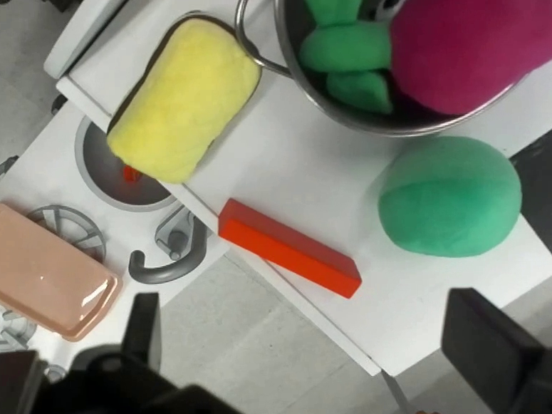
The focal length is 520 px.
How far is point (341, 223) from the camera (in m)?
0.32
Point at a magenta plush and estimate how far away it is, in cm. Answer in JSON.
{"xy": [475, 55], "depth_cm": 20.5}
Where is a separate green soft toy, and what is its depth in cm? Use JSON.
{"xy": [450, 198], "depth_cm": 25.5}
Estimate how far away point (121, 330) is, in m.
0.82
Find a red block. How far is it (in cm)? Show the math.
Location: (290, 249)
Edges: (219, 214), (360, 285)
Span in pixels = √((360 − 219)² + (285 − 214)²) = 158 px
Real span ≈ 9.4 cm
Distance from the camera = focal length × real span / span in pixels = 520 × 9.4 / 158 = 30.9 cm
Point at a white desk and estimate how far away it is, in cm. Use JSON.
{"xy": [304, 162], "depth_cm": 30.7}
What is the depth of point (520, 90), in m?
0.28
